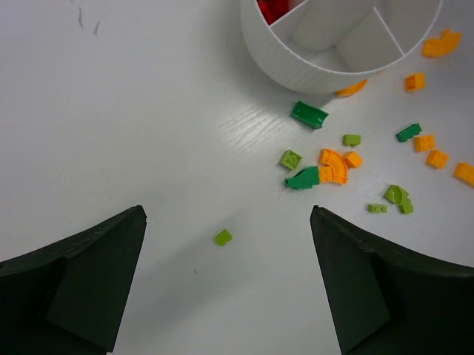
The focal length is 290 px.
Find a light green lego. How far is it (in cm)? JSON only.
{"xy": [292, 159], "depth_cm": 29.6}
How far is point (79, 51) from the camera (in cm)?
27.8
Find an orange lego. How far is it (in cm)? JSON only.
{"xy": [438, 158], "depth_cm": 31.1}
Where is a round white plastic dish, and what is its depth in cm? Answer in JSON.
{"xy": [328, 44], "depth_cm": 26.5}
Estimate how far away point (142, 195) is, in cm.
29.0
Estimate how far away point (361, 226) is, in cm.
31.4
